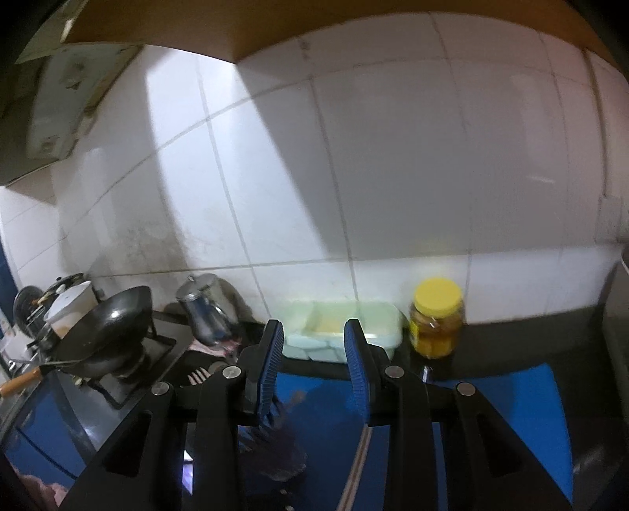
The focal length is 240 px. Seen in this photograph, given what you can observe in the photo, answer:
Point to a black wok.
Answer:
[106,330]

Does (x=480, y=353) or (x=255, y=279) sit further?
(x=255, y=279)

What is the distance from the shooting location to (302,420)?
0.30m

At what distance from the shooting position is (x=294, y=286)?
1.504 ft

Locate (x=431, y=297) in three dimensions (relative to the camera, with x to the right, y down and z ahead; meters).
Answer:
(0.167, 0.049, 0.319)

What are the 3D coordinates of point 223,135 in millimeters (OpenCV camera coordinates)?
(-160, -221, 354)

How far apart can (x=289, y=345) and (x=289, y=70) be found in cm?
43.8

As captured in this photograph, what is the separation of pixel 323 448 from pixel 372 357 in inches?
10.41

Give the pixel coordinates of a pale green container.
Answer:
(337,334)

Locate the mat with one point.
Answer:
(511, 413)

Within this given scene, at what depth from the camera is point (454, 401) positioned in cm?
6.1

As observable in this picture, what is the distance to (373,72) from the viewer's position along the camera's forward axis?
0.25 metres

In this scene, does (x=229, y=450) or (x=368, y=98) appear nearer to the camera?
(x=229, y=450)

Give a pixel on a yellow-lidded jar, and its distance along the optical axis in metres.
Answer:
[436,318], 0.309 metres

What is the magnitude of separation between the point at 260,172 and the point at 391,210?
21.7cm

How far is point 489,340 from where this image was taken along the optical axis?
0.33 m

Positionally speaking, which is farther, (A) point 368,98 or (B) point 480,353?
(B) point 480,353

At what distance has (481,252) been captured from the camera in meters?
0.32

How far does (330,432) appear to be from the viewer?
27.3 centimetres

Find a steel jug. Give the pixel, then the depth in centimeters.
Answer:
(208,315), 43.3 centimeters

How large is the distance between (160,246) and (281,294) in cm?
36.2

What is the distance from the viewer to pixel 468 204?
29.3cm
